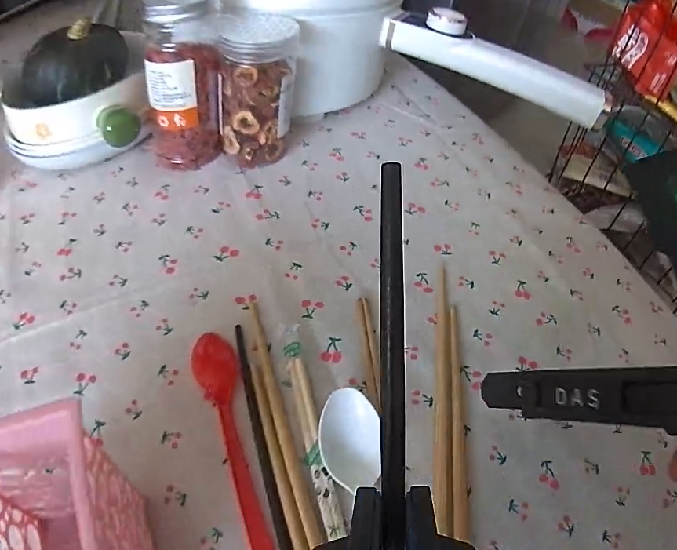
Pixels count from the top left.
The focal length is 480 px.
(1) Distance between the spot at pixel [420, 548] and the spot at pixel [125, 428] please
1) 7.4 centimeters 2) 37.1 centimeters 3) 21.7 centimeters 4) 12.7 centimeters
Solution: 3
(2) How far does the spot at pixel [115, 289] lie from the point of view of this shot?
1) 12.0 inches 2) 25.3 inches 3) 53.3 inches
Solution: 1
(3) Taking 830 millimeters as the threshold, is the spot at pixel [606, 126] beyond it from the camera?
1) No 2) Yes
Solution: 1
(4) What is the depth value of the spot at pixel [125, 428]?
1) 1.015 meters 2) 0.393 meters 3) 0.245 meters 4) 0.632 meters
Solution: 3
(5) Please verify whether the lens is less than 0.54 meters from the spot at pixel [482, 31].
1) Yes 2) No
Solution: 2
